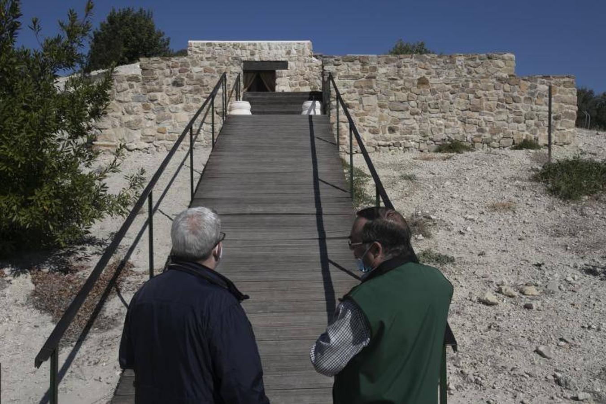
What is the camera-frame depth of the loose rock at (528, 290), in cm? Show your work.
Edge pixels: (518, 291), (538, 291)
Actual span across the view ≈ 20.2 cm
Apparent span = 538 - 518 = 20 px
Focal length ≈ 540 px
Depth = focal length × actual span / apparent span = 540 × 20.2 / 20 = 545.4 cm
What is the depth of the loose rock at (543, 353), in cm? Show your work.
Edge pixels: (536, 347), (552, 357)
Actual span across the view ≈ 16.1 cm
Apparent span = √((552 - 536)² + (357 - 347)²) = 19 px
Depth = focal length × actual span / apparent span = 540 × 16.1 / 19 = 457.6 cm
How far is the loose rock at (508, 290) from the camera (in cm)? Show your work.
Edge pixels: (498, 287), (517, 295)
Actual span across the view ≈ 21.6 cm
Apparent span = √((517 - 498)² + (295 - 287)²) = 21 px
Depth = focal length × actual span / apparent span = 540 × 21.6 / 21 = 555.4 cm
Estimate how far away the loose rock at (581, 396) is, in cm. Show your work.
Edge pixels: (571, 396), (591, 396)
Actual span across the view ≈ 15.1 cm
Apparent span = 591 - 571 = 20 px
Depth = focal length × actual span / apparent span = 540 × 15.1 / 20 = 407.7 cm
